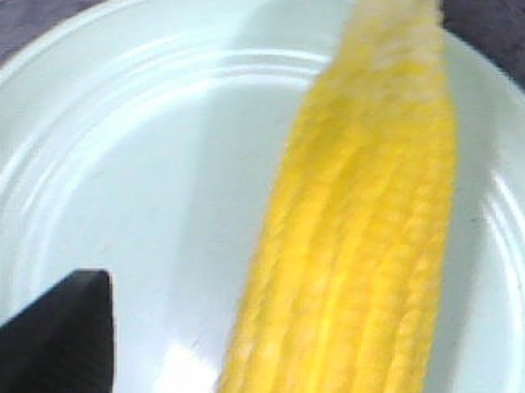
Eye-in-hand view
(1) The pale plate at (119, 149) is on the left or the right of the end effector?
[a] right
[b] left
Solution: b
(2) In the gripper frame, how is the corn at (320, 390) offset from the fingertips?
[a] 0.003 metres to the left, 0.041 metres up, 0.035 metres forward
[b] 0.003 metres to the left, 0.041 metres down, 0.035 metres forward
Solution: b
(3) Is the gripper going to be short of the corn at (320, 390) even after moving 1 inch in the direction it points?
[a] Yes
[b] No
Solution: a
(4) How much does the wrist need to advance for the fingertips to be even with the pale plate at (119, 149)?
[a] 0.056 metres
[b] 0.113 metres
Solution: b
